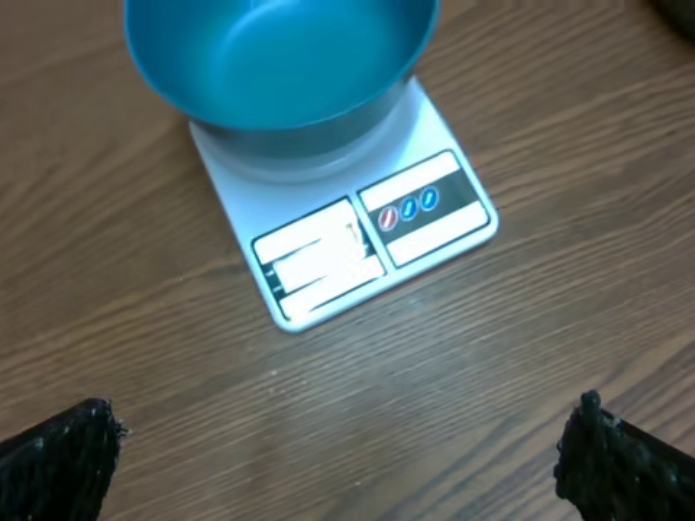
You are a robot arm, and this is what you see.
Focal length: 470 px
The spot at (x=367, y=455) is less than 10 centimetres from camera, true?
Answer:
No.
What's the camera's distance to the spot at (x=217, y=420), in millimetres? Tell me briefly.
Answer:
In camera coordinates, the spot at (x=217, y=420) has a depth of 280 millimetres.
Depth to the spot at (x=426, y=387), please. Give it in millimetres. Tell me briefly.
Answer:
The spot at (x=426, y=387) lies at roughly 279 millimetres from the camera.
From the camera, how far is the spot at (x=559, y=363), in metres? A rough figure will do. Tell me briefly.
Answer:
The estimated depth of the spot at (x=559, y=363) from the camera is 0.28 metres.
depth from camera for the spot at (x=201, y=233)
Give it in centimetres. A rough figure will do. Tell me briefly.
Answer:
The z-distance from the camera to the spot at (x=201, y=233) is 32 centimetres.
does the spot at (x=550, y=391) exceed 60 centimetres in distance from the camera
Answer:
No.
